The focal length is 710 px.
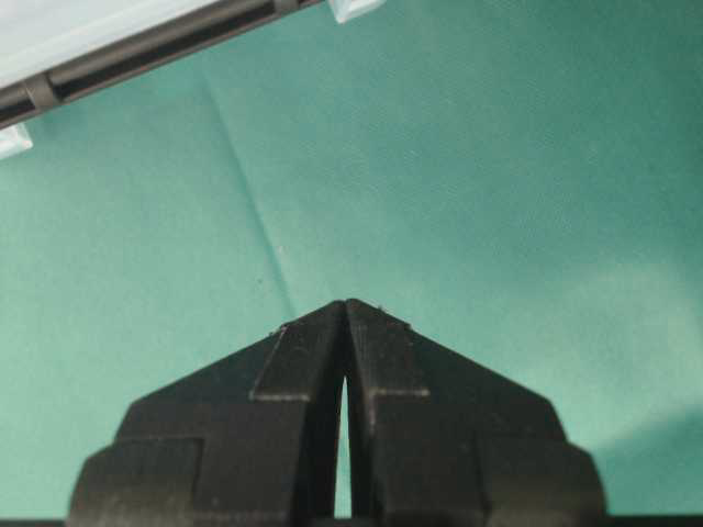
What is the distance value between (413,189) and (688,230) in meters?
0.12

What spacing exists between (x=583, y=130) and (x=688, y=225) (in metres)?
0.06

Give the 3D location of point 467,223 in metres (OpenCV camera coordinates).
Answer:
(0.048, -0.020, 0.283)

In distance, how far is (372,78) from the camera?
27.2 centimetres

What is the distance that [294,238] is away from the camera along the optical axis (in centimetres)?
27.9

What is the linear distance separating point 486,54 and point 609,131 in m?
0.06

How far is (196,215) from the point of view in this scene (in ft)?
0.90

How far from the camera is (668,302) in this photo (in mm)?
295

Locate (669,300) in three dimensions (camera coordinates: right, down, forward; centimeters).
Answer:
(13.3, 1.1, 29.5)

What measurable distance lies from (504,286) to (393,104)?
8.5cm

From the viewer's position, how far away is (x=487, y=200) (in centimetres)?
28.3

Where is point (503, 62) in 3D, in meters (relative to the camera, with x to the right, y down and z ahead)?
(0.060, -0.082, 0.275)

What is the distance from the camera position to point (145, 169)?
0.27 metres

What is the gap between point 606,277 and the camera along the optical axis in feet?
0.96

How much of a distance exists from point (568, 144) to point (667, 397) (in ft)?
0.38

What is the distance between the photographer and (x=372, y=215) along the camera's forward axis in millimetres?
280

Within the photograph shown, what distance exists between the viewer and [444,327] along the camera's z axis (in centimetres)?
28.9

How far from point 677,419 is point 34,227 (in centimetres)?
27.3
